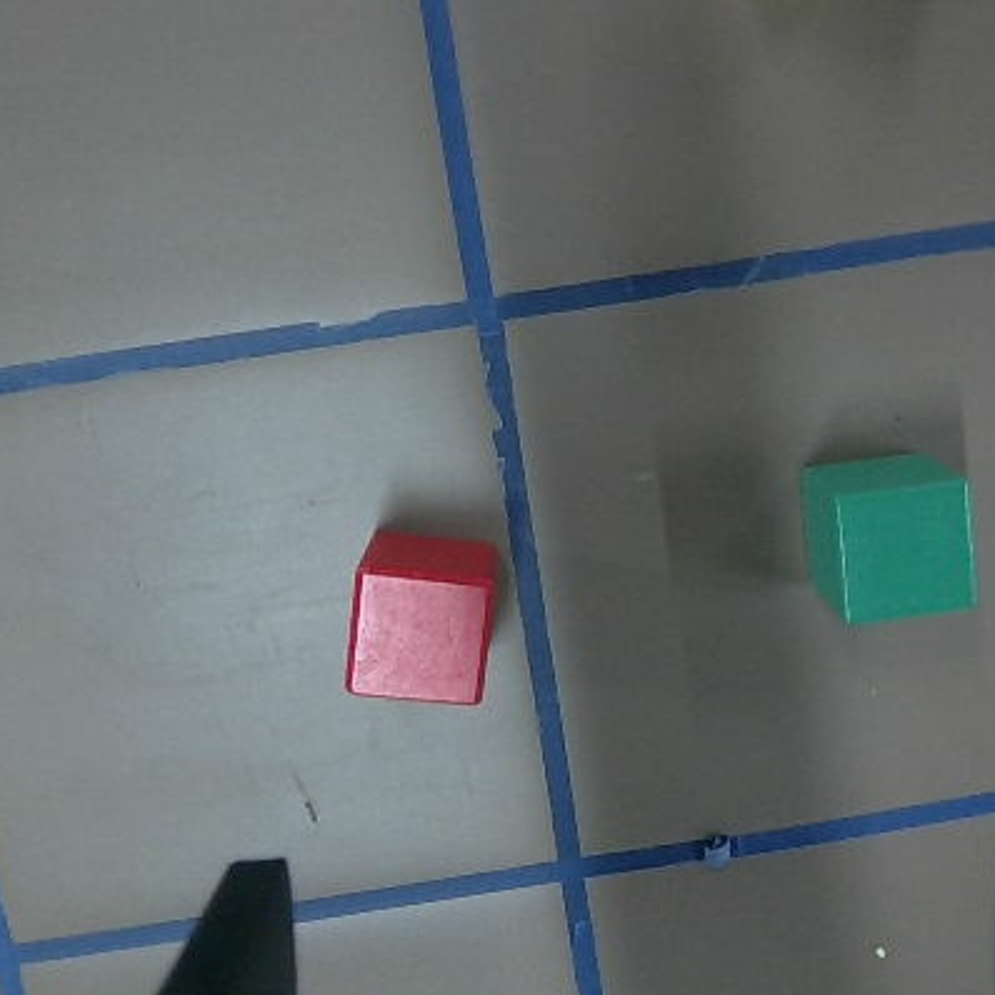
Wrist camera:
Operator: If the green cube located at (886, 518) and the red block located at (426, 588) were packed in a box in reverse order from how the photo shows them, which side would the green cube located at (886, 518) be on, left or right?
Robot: left
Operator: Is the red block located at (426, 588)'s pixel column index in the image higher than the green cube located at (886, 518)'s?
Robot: no
